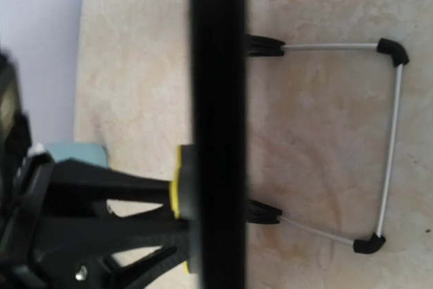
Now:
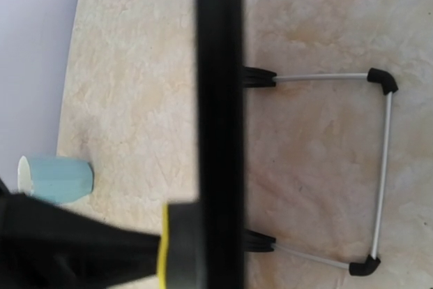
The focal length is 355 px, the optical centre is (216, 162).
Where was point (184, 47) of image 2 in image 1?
[180, 22]
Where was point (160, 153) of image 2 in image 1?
[165, 127]
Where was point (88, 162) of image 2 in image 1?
[102, 146]
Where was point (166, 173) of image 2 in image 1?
[171, 145]
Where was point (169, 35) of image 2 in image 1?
[165, 13]
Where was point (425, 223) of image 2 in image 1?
[415, 163]
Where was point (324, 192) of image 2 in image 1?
[316, 142]
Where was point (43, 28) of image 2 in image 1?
[52, 22]
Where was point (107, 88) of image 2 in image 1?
[115, 71]
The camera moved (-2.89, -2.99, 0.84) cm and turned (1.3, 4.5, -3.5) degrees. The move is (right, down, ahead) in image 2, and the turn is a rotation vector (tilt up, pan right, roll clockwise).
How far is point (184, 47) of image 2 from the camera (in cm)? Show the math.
Same point in image 1: (180, 22)
Lens distortion: too large to triangulate
Depth by eye ≈ 40.9 cm
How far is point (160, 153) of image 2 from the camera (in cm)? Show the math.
Same point in image 1: (165, 127)
Lens distortion: small
Corrected for the turn = (165, 127) rotated by (-1.3, -4.5, 3.5) degrees = (138, 131)
Disparity in x = 138 - 160 = -22 px
Pixels from centre = 138 - 216 = -78 px
Depth = (focal length × move right - pixels from centre × move ahead) / disparity = (355 × (-2.89) - (-78) × 0.84) / (-22) = (-1025.95 - (-65.52)) / (-22) = -960.43 / (-22) = 43.7 cm
